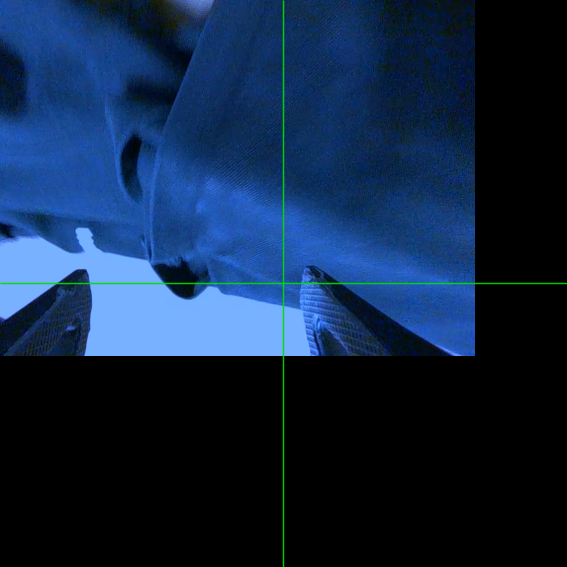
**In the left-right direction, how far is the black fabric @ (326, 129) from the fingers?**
Approximately 2.0 inches right.

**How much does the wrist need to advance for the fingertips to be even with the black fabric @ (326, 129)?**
The black fabric @ (326, 129): 2.0 inches.

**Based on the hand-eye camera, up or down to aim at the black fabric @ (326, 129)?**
Up, in the image.

